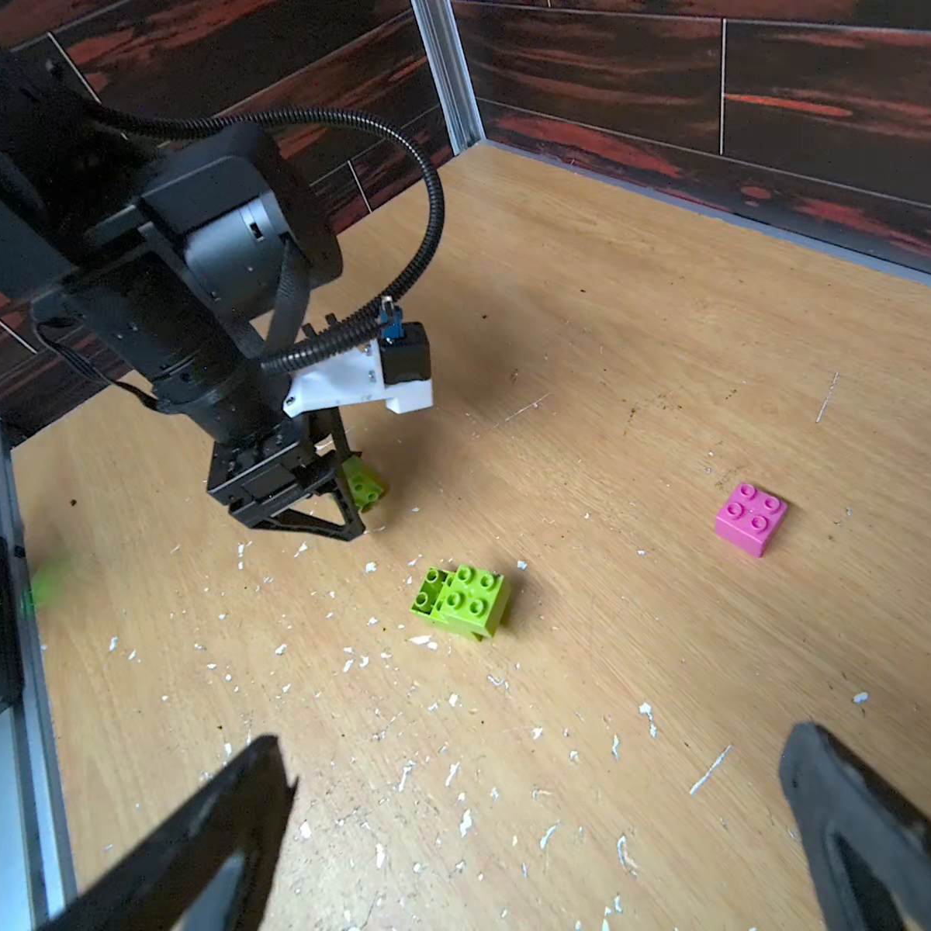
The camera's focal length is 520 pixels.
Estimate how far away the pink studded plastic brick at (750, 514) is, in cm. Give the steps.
Real span ≈ 3.6 cm
Edges: (734, 543), (764, 492)
Span in pixels = √((764 - 734)² + (543 - 492)²) = 59 px
Depth = focal length × real span / span in pixels = 520 × 3.6 / 59 = 31.7 cm
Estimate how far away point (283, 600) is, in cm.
39.3
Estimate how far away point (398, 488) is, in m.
0.43
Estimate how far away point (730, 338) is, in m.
0.45
